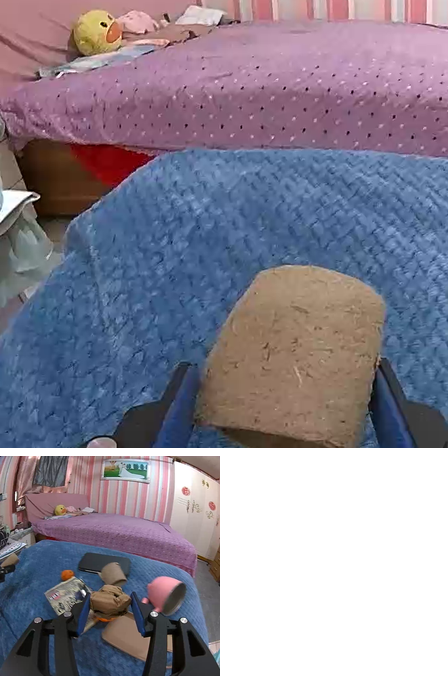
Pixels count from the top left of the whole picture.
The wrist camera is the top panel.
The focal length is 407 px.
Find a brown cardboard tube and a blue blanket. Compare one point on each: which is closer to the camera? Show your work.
Brown cardboard tube: at (292, 369), depth ~ 10.5 cm
Blue blanket: at (215, 220), depth ~ 30.8 cm
Depths: 10.5 < 30.8
Closer: brown cardboard tube
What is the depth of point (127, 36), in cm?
162.4
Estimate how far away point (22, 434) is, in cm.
17.1
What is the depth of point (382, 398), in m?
0.103
